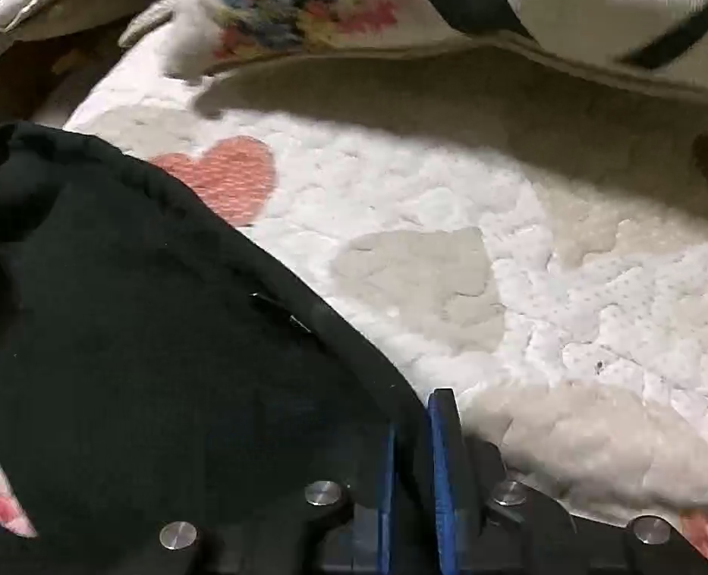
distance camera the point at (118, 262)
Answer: 19.8 centimetres
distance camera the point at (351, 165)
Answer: 21.7 centimetres
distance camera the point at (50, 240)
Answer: 21.2 centimetres
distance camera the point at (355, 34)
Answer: 18.0 centimetres
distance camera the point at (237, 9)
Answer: 19.1 centimetres
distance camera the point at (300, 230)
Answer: 20.8 centimetres
